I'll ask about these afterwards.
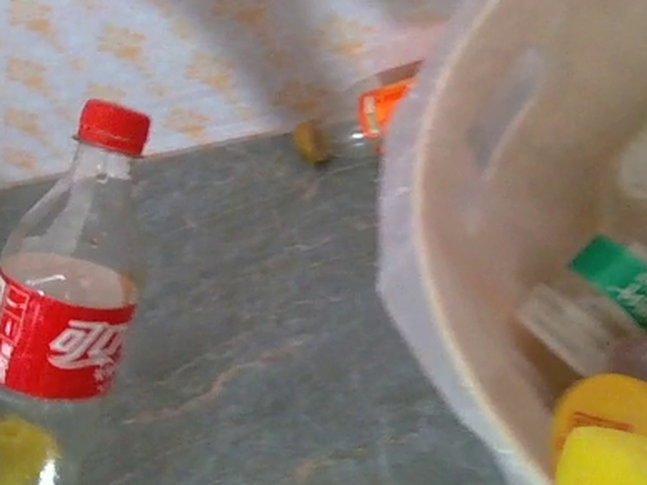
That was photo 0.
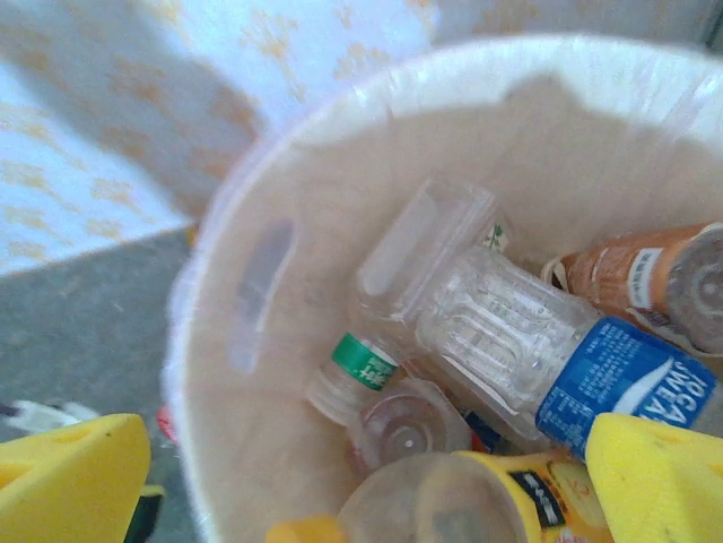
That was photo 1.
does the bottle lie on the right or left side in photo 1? Right
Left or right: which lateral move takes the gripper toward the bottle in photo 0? Left
